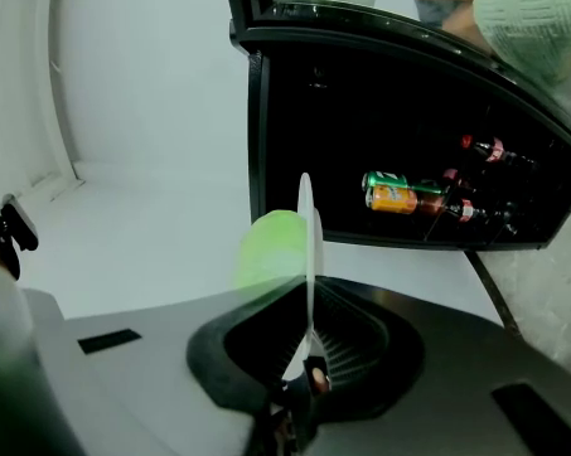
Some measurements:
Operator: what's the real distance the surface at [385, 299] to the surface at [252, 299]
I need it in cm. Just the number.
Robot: 5.9
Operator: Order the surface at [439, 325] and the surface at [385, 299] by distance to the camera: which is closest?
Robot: surface at [439, 325]
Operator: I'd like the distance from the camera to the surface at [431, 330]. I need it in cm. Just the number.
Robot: 5.2
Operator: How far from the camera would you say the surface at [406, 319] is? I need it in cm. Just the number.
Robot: 6.1
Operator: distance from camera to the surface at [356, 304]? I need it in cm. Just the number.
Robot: 8.1
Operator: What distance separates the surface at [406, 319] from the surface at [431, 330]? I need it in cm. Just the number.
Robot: 1.0
